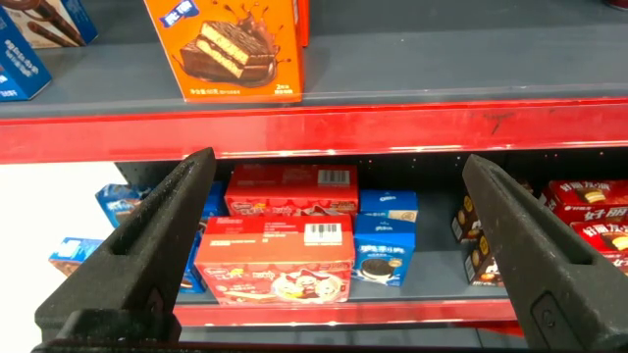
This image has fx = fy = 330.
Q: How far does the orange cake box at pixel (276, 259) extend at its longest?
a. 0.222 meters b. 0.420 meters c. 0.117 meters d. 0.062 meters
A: a
